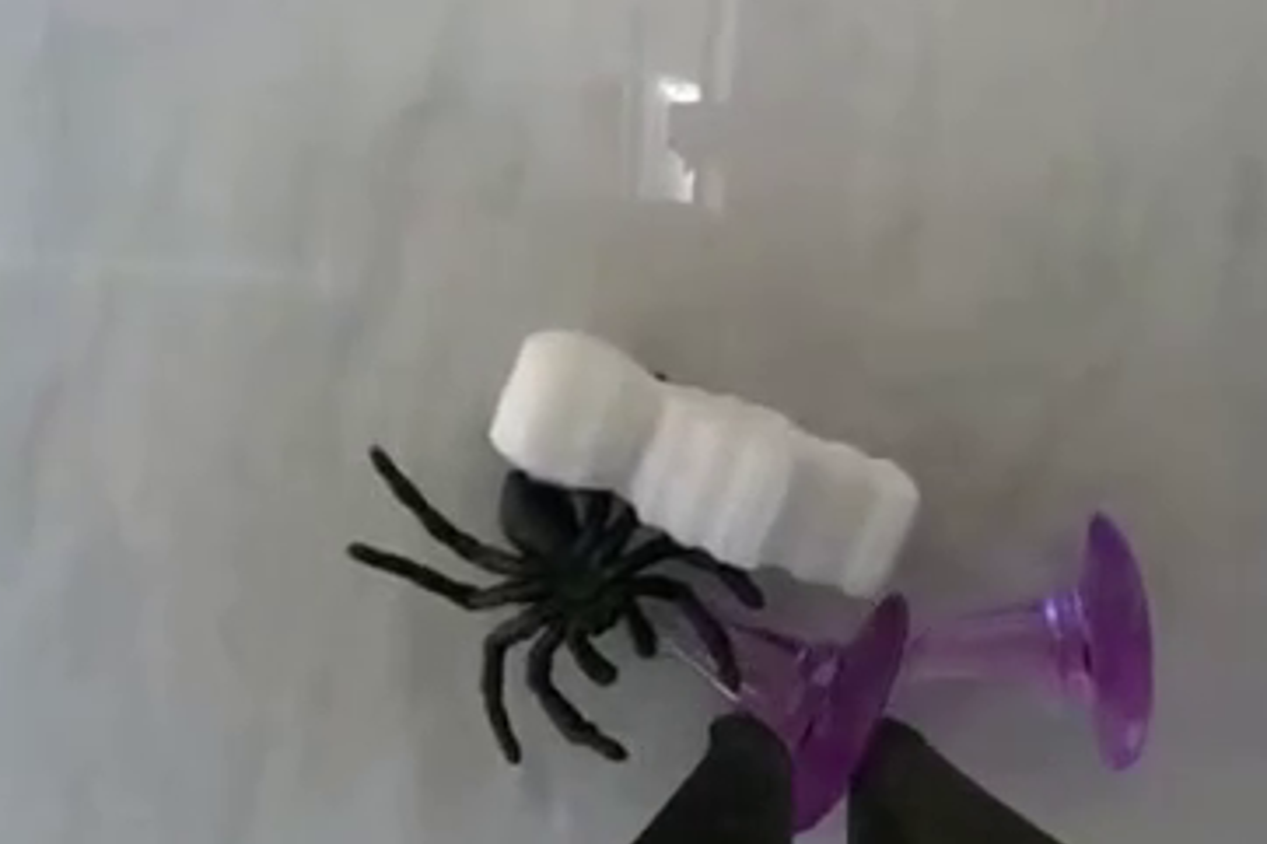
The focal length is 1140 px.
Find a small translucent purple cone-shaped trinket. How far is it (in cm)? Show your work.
Pixel: (1069, 639)
Edges: (1034, 682), (1107, 519)
Apparent size = √((1107 − 1034)² + (682 − 519)²) = 179 px
True size ≈ 1.7 cm
Depth = focal length × true size / apparent size = 1140 × 1.7 / 179 = 10.8 cm
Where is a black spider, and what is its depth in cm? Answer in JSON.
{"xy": [579, 565], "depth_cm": 9.8}
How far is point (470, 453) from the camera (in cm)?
10.1
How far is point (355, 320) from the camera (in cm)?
9.7
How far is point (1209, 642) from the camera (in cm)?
11.5
